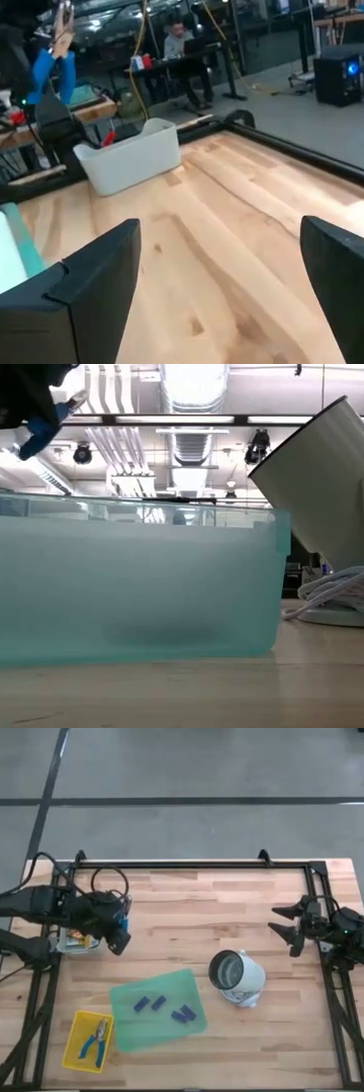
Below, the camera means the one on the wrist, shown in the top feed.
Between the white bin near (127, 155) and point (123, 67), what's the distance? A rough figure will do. 175 inches.
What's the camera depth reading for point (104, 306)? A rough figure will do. 3 inches.
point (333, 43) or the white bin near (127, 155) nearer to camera The white bin near (127, 155).
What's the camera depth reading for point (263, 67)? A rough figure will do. 208 inches.
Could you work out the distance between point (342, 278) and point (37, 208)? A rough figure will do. 26 inches.
